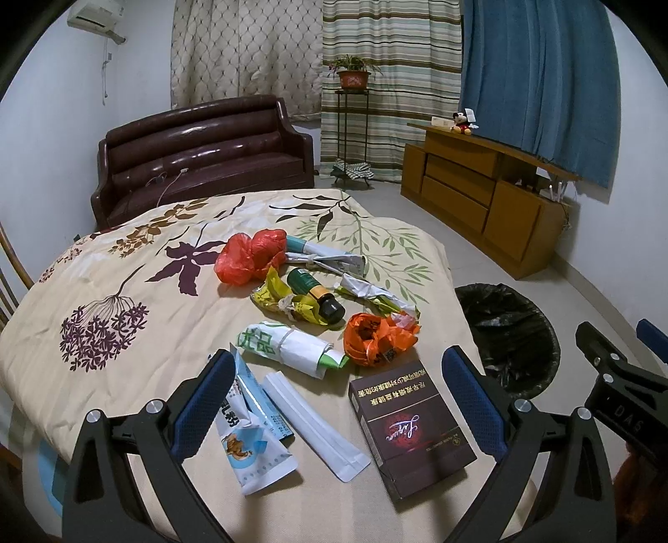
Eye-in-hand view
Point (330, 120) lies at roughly 2.23 meters from the camera.
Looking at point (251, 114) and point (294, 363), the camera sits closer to point (294, 363).
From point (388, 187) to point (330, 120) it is 0.93 meters.
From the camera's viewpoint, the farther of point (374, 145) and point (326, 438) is point (374, 145).
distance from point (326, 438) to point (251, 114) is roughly 2.67 meters
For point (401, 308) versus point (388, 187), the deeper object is point (388, 187).
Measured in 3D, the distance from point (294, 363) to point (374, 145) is 2.48 meters.
